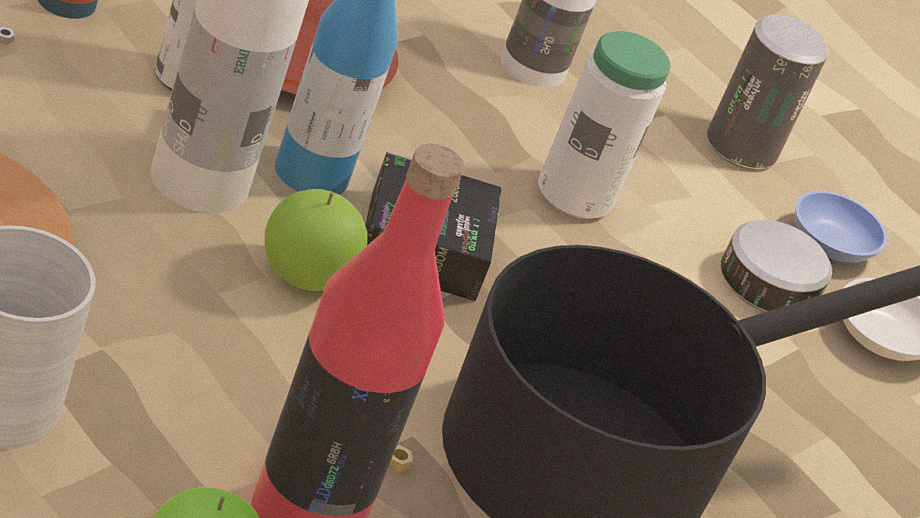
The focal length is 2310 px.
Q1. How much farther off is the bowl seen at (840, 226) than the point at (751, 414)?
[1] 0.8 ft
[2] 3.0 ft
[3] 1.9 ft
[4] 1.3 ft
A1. [4]

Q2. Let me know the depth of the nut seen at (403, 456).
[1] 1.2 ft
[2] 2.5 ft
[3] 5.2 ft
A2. [3]

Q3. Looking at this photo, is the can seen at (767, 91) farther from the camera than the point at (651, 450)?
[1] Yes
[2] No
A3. [1]

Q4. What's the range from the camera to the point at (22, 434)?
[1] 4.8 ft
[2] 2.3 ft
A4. [1]

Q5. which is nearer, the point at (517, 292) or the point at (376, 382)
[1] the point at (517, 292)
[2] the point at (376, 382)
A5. [2]

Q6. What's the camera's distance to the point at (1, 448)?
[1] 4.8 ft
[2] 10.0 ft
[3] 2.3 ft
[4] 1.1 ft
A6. [1]

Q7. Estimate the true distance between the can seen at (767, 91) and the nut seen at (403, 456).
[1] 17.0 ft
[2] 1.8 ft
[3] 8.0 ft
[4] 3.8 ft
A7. [2]

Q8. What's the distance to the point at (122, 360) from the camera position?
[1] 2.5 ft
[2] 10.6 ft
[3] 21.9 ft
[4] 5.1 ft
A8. [4]

